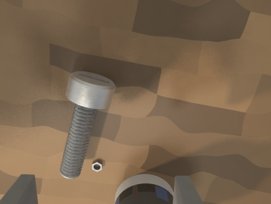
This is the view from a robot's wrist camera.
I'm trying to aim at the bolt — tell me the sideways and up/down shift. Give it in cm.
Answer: 2.2 cm to the left, then 2.0 cm up
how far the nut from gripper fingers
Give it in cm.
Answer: 10.3 cm
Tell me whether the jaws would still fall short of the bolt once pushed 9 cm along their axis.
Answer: no
